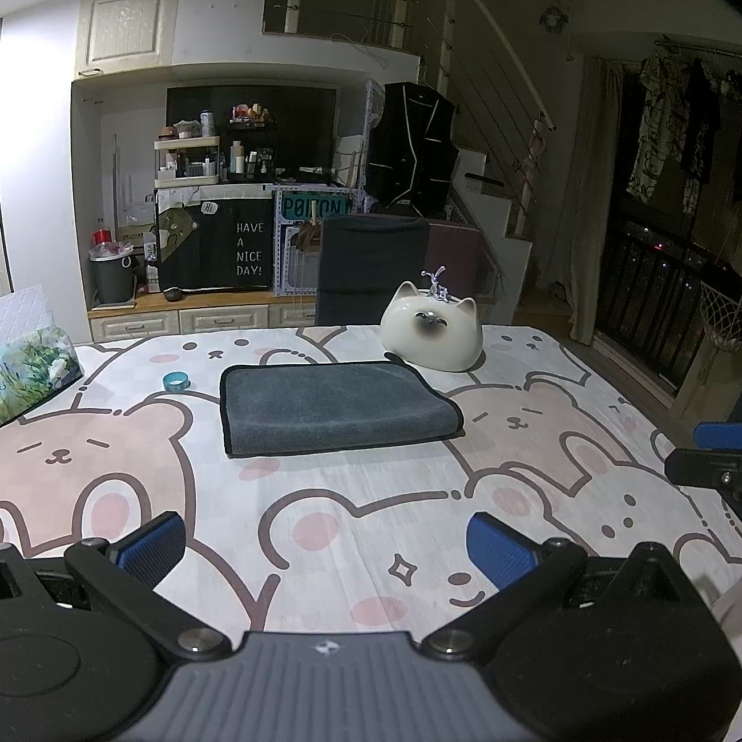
1. Listing the white cat-shaped ceramic seen at <433, 341> and the tissue pack seen at <20, 366> by position from left to right, someone accidentally reversed the order. Which ended up first, the white cat-shaped ceramic seen at <433, 341> or the tissue pack seen at <20, 366>?
The white cat-shaped ceramic.
2. Loading items starting from the right side of the image, is the tissue pack seen at <20, 366> loaded before or after the white cat-shaped ceramic seen at <433, 341>?
After.
